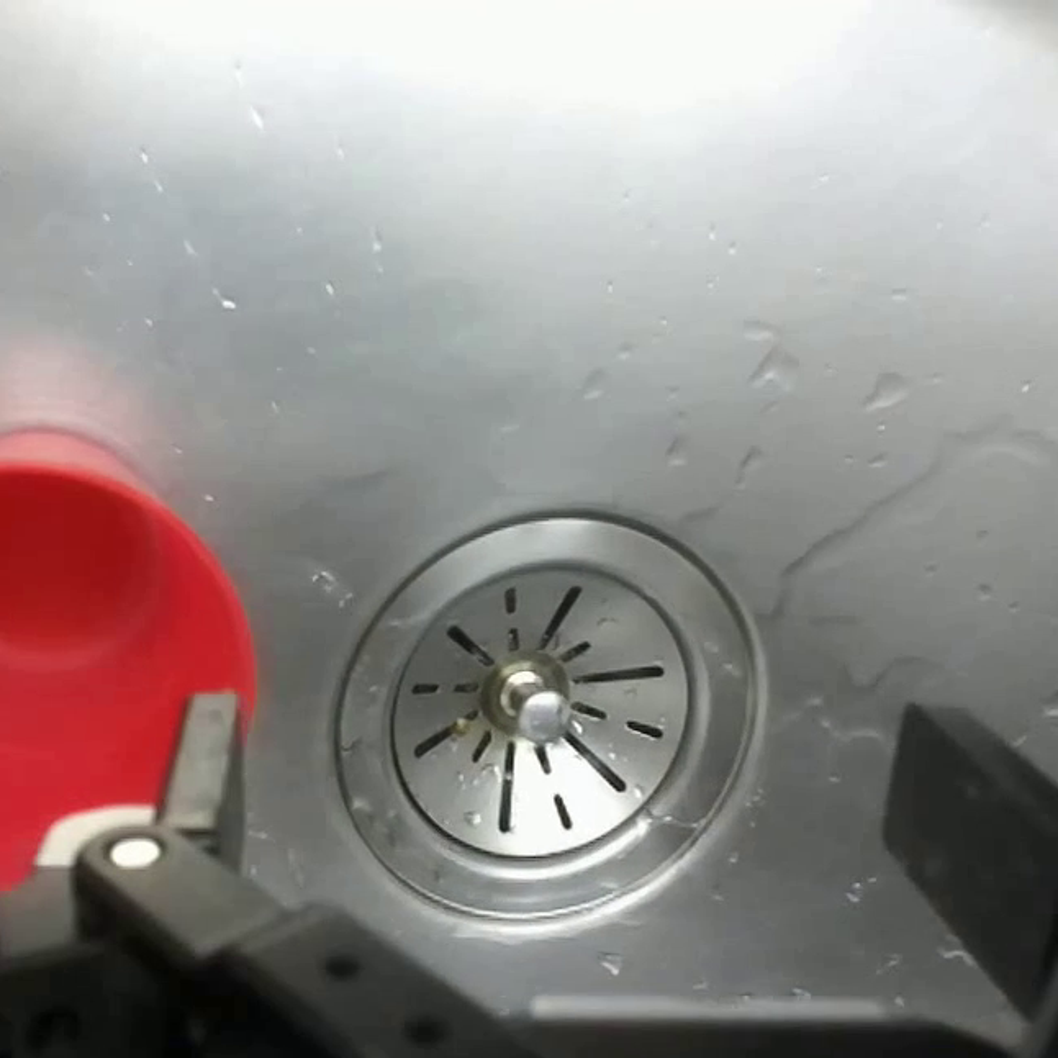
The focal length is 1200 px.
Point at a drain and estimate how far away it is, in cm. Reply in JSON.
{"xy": [544, 714], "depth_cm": 30.7}
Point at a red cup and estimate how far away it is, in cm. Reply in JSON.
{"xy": [13, 616], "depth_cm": 27.6}
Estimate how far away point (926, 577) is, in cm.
30.8
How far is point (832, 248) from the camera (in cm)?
27.7
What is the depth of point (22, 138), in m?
0.248
